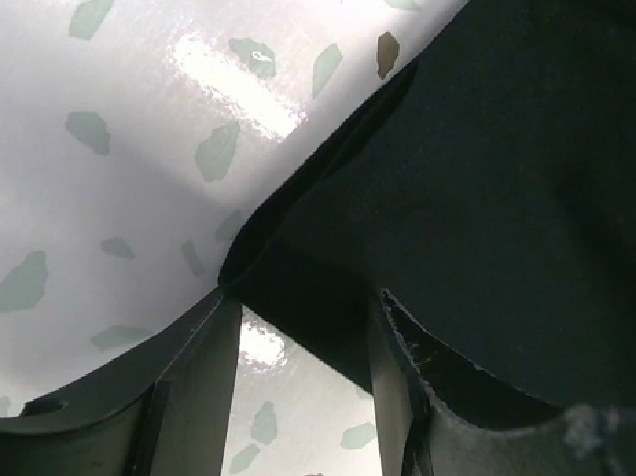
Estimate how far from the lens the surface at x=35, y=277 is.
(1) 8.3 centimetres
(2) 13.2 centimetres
(2)
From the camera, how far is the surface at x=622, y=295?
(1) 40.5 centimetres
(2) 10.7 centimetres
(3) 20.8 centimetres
(3)
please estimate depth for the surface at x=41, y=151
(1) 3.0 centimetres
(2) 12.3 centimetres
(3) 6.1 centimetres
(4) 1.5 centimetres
(2)
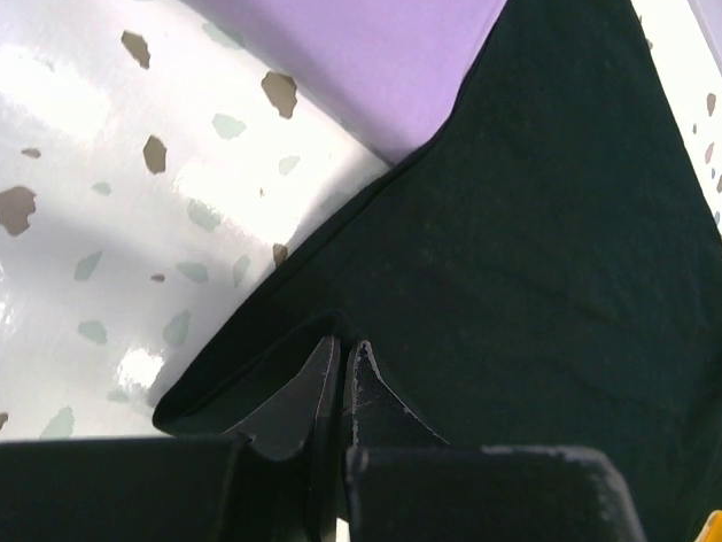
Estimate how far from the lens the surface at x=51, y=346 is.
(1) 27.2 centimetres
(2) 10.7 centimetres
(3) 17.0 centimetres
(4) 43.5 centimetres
(3)
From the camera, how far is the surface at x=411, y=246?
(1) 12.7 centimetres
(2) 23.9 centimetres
(2)
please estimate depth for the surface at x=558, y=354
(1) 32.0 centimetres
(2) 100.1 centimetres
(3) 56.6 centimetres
(1)
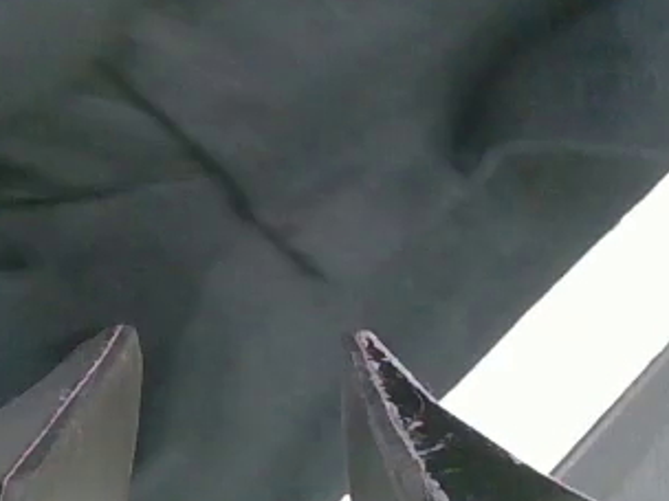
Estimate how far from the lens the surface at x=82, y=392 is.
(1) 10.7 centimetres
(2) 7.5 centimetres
(1)
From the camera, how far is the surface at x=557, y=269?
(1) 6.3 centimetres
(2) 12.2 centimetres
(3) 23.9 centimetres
(3)
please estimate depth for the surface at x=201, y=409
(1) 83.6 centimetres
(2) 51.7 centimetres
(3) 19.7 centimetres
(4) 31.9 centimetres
(3)
